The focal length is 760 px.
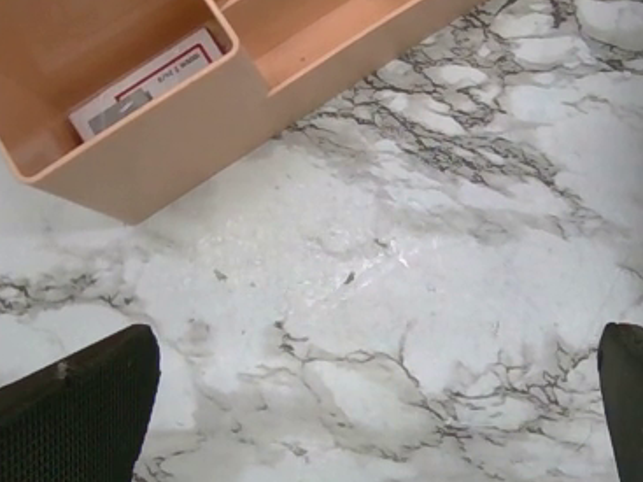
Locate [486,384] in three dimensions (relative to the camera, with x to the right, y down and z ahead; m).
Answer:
(0.069, 0.060, 0.311)

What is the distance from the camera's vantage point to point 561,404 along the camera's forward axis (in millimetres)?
305

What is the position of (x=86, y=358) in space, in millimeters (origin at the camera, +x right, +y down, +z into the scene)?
(-37, 19, 126)

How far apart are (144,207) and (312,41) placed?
10.0cm

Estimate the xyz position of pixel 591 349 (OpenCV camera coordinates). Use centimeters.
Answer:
(11.3, 4.5, 30.6)

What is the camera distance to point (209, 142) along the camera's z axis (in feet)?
0.997

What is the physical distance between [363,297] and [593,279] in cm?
9.7

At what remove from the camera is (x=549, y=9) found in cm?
32.8

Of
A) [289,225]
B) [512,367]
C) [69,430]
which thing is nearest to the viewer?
[69,430]

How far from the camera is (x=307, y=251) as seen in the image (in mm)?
329

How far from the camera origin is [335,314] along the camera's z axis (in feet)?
1.062

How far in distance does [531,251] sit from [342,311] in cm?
8.4

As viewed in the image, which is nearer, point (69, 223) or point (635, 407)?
point (635, 407)

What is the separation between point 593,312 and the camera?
1.011 ft

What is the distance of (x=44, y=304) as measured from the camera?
343mm

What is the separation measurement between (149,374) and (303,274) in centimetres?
18.2

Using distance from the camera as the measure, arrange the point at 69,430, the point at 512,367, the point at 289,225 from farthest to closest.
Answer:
the point at 289,225, the point at 512,367, the point at 69,430

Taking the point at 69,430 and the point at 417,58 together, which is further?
the point at 417,58

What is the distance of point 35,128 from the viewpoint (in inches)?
11.74

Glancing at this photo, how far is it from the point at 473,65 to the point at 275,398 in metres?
0.167

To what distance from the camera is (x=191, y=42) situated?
33.2cm

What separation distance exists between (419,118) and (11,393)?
24.8 centimetres

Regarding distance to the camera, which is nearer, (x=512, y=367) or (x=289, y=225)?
(x=512, y=367)
